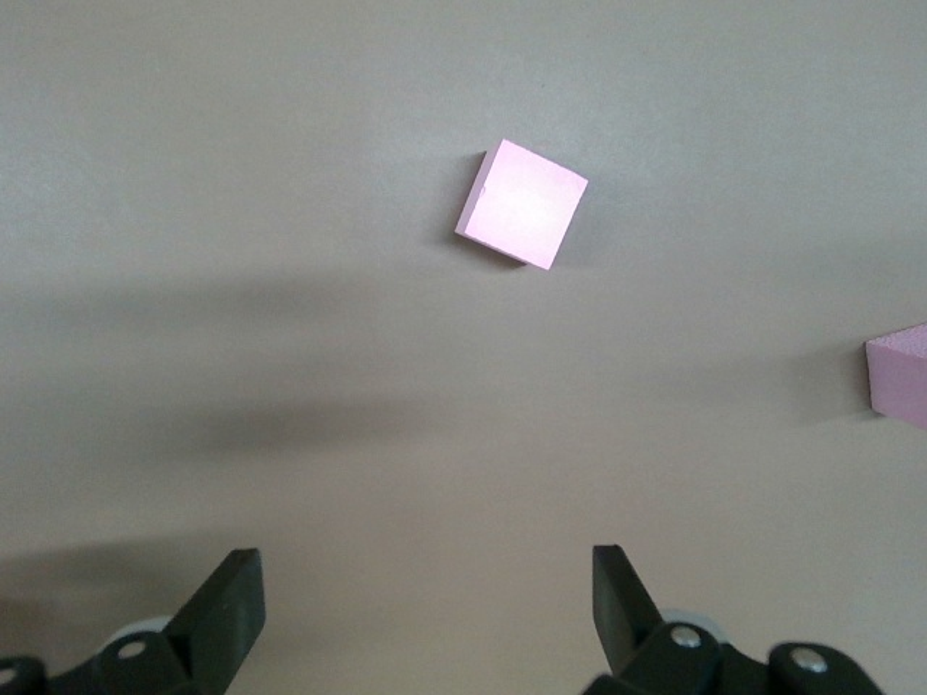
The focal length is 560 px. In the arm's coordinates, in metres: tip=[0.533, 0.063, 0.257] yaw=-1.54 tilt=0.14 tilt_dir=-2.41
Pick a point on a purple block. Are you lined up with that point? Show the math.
Purple block: at (895, 355)
Going straight down, the gripper lands at: (417, 355)
Gap right in the image ≈ 0.369 m
Gap up in the image ≈ -0.009 m
Image right, in the arm's axes = (cos(yaw), sin(yaw)) = (cos(-1.54), sin(-1.54)) = (0.031, -1.000)
Image up, in the arm's axes = (-sin(yaw), cos(yaw)) = (1.000, 0.031)
Move = gap right · image right + gap up · image up = 0.369 · (0.031, -1.000) + (-0.009) · (1.000, 0.031) = (0.002, -0.369) m
New position = tip + move = (0.533, 0.063) + (0.002, -0.369) = (0.535, -0.306) m
Distance to move = √(0.002² + (-0.369)²) = 0.369 m
Lined up (within 0.02 m)? 0.369 ≥ 0.02, so no
